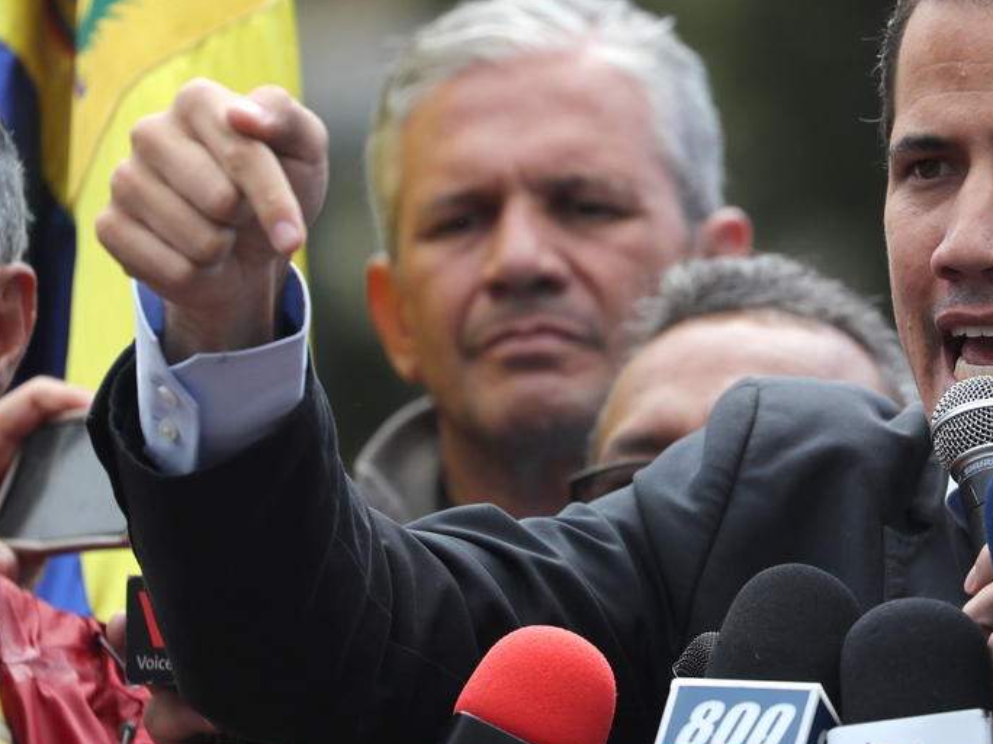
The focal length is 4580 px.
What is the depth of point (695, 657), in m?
4.914
